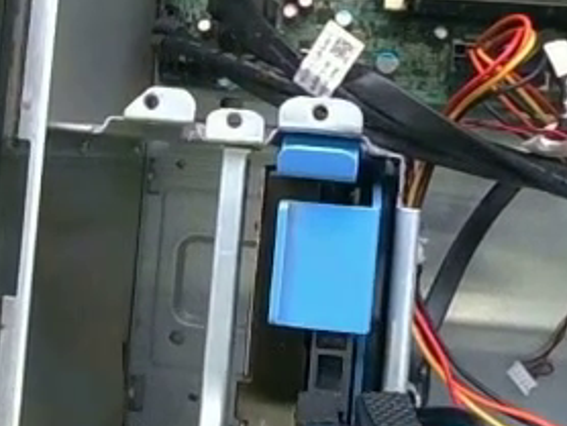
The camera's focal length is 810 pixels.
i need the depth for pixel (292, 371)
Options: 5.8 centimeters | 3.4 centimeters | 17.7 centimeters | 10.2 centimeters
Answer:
17.7 centimeters
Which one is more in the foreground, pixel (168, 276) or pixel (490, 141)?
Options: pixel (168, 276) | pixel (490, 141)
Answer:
pixel (490, 141)
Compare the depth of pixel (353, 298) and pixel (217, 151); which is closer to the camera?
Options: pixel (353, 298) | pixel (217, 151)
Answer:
pixel (353, 298)
